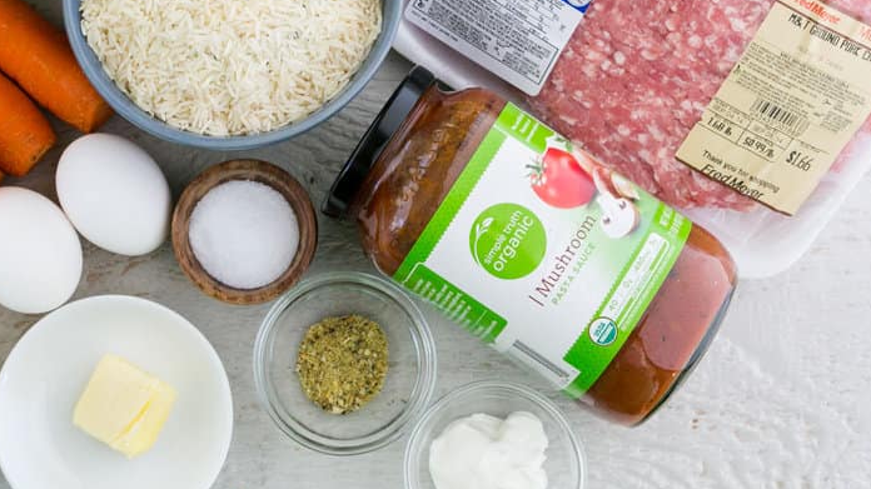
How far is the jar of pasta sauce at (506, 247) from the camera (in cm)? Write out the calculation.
Edge pixels: (366, 133), (702, 355)
Real size ≈ 15.8 cm
Size in the image = √((702 − 366)² + (355 − 133)²) = 403 px
Focal length ≈ 1580 px
Depth = focal length × real size / size in the image = 1580 × 15.8 / 403 = 61.9 cm
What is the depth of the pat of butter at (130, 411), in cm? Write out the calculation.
Edge pixels: (84, 385), (162, 428)
Real size ≈ 3.7 cm
Size in the image = √((162 − 84)² + (428 − 385)²) = 89 px
Depth = focal length × real size / size in the image = 1580 × 3.7 / 89 = 65.7 cm
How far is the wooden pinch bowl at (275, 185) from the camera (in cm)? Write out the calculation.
Edge pixels: (171, 231), (317, 231)
Real size ≈ 6.2 cm
Size in the image = 317 − 171 = 146 px
Depth = focal length × real size / size in the image = 1580 × 6.2 / 146 = 67.1 cm
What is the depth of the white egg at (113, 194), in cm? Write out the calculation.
Edge pixels: (114, 134), (114, 254)
Real size ≈ 5.0 cm
Size in the image = 254 − 134 = 120 px
Depth = focal length × real size / size in the image = 1580 × 5.0 / 120 = 65.8 cm
